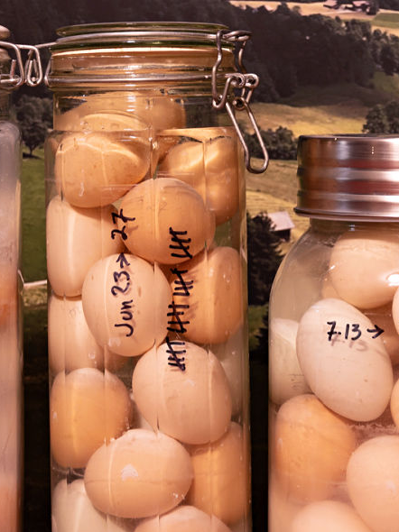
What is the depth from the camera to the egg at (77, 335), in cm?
107.6
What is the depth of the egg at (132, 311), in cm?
106.0
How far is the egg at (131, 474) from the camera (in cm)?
107.0
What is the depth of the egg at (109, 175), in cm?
105.7
